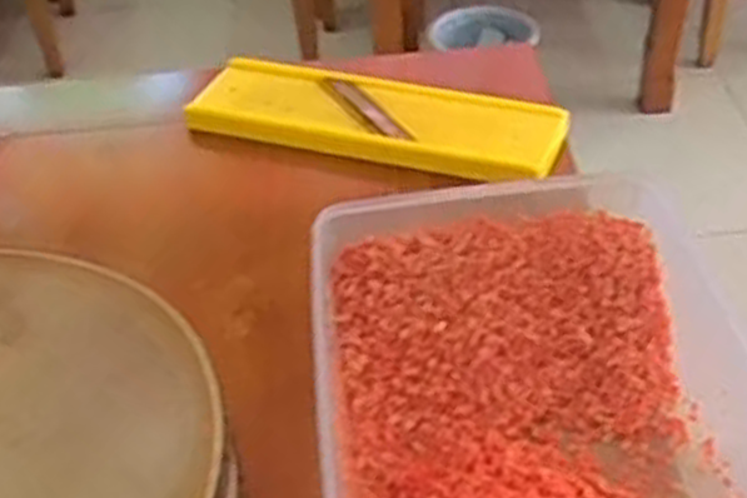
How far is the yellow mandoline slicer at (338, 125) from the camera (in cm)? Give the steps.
Opposite edges: (199, 93), (562, 154)
Physical span ≈ 34.0 cm
Apparent span = √((562 − 199)² + (154 − 93)²) = 368 px
Focal length ≈ 990 px
Depth = focal length × physical span ÷ apparent span = 990 × 34.0 ÷ 368 = 91.5 cm
